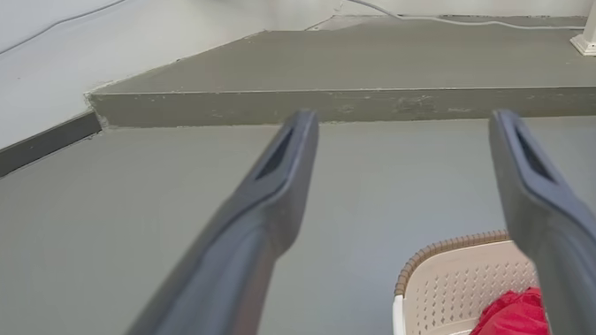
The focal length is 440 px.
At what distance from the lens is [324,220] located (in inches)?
26.59

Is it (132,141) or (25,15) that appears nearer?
(25,15)

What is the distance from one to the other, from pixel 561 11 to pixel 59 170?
1135 millimetres

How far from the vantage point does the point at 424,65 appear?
0.827 m

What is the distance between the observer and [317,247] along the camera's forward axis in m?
0.642

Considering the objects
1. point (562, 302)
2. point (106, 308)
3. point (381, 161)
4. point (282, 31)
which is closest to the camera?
point (562, 302)

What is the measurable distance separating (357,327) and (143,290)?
28.0 cm

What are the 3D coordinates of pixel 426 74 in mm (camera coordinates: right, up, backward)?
(248, 179, -801)

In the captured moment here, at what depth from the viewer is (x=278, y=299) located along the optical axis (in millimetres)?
593

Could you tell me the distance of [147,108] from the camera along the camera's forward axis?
2.756ft

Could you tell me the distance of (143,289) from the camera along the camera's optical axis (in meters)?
0.628

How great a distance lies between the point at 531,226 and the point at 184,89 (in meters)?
0.794

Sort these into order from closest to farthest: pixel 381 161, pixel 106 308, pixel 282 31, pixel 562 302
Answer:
pixel 562 302
pixel 106 308
pixel 381 161
pixel 282 31

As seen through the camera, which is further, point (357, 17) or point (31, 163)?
point (357, 17)

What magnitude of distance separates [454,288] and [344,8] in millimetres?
754

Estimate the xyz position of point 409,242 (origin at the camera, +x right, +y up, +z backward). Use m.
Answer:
(0.162, -0.109, -0.629)

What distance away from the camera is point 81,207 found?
74.4cm

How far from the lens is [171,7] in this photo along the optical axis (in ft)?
2.693

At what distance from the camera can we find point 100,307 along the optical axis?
0.617 m

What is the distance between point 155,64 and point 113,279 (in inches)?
16.26

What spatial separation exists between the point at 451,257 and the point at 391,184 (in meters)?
0.256

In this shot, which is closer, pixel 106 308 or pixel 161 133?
pixel 106 308

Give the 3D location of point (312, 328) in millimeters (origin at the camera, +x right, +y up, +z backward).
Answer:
(21, -193, -561)
